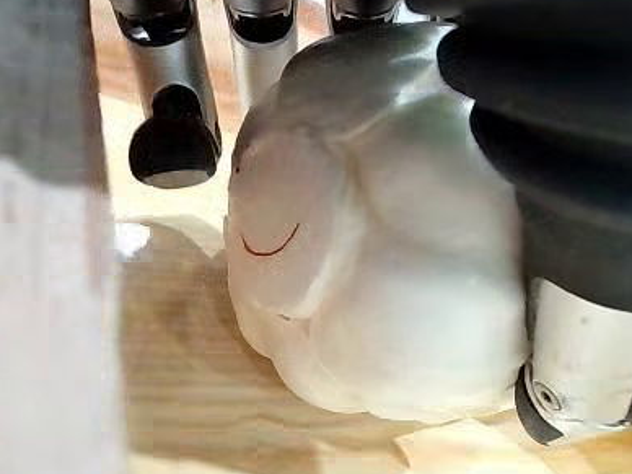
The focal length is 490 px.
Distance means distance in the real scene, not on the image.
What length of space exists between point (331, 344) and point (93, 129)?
1.94 inches

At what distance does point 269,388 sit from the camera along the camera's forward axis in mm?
107

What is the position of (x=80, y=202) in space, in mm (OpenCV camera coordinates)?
(-30, -4, 64)

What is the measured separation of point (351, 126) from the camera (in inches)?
3.11

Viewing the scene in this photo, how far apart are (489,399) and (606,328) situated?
0.02 metres

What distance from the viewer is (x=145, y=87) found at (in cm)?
10.2

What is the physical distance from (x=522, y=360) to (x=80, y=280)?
72 millimetres

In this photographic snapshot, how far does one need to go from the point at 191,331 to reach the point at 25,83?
56 mm

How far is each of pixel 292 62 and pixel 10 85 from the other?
0.04 meters

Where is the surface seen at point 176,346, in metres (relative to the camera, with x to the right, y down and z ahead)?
(-0.029, 0.023, 0.103)

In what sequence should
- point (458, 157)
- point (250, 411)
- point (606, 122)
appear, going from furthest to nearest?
point (250, 411) → point (458, 157) → point (606, 122)

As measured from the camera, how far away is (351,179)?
7.8 centimetres

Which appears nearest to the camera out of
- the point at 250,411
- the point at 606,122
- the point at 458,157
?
the point at 606,122

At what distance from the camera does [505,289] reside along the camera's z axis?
7.5cm

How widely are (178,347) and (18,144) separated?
5.2 centimetres

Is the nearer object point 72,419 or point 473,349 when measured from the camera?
point 72,419

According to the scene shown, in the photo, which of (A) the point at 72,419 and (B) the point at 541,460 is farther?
(B) the point at 541,460

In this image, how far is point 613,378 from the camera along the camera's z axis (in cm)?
7.7

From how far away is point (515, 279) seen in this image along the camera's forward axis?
7.6cm

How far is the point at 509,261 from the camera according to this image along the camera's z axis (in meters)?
0.07

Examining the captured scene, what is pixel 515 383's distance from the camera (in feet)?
0.29

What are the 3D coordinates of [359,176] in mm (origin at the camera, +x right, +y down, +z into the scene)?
(7, -9, 78)
